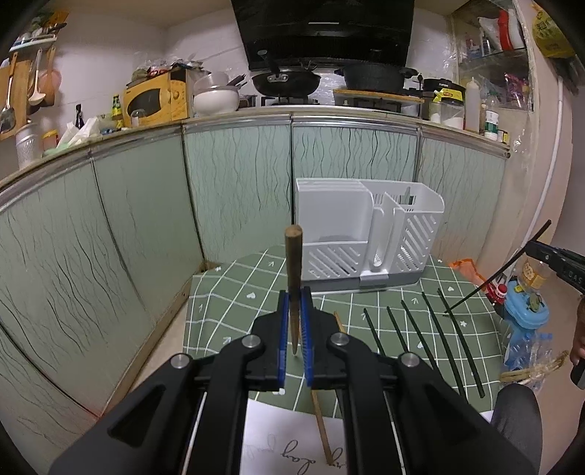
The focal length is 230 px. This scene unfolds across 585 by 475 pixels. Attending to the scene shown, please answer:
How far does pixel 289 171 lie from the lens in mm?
786

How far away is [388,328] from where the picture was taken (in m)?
0.310

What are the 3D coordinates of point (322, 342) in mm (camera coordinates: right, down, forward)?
(11, 39, 77)

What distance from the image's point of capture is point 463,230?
738 millimetres

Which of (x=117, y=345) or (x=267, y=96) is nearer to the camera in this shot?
(x=117, y=345)

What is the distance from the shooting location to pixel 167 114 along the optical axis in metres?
0.884

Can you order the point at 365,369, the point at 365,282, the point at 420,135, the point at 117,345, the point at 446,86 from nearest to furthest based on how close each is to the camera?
the point at 365,369, the point at 365,282, the point at 117,345, the point at 420,135, the point at 446,86

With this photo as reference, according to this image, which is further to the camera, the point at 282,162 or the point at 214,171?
the point at 214,171

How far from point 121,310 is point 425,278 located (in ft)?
2.750

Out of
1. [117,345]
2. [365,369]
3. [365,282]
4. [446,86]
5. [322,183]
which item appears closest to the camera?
[365,369]

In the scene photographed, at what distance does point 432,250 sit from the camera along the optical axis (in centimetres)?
80.8

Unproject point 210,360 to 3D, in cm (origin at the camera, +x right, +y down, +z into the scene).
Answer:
(-3.0, 4.5, 7.1)

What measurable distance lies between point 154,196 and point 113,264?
28.8cm

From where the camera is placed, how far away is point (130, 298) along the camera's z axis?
586 millimetres

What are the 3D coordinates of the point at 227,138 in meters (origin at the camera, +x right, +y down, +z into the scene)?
(-0.241, -0.367, 0.762)

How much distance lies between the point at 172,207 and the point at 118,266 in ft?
1.109

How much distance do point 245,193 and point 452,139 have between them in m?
0.805

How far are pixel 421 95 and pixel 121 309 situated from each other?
1414 millimetres

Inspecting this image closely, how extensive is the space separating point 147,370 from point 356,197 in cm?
89.2

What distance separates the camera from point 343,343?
0.074m

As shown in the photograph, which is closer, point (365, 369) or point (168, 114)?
point (365, 369)

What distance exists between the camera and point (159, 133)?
2.127 feet

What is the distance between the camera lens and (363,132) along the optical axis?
26.51 inches
